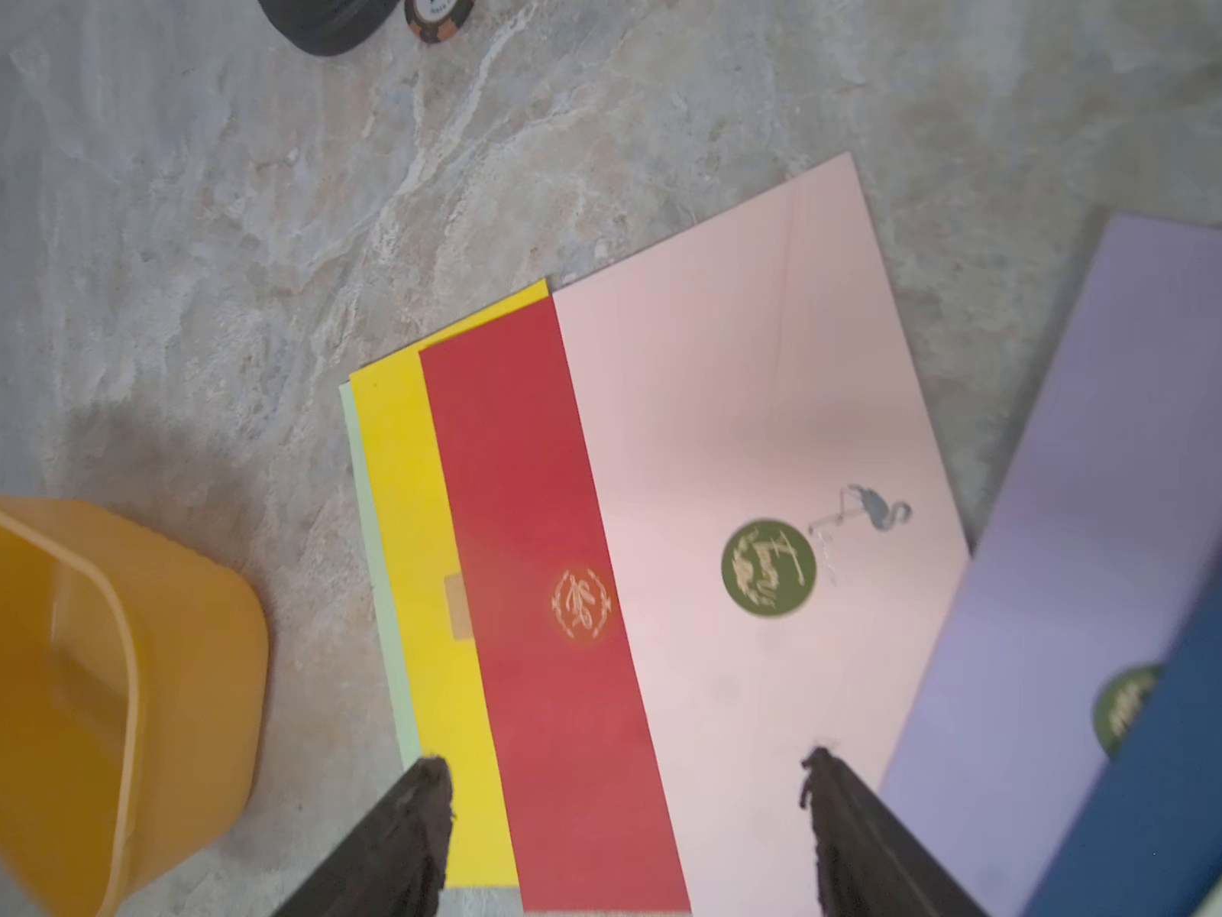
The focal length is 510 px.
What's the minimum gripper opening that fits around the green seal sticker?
31 mm.
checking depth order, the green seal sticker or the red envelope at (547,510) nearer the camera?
The green seal sticker.
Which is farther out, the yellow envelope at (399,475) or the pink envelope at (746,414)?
The yellow envelope.
